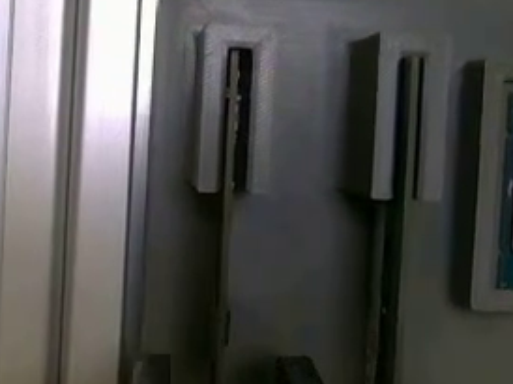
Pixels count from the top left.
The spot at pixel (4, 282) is 0.0 cm above the table.
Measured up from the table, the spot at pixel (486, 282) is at 1.9 cm.
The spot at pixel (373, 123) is 3.0 cm above the table.
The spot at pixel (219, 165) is 3.0 cm above the table.
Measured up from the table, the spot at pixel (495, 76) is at 1.9 cm.
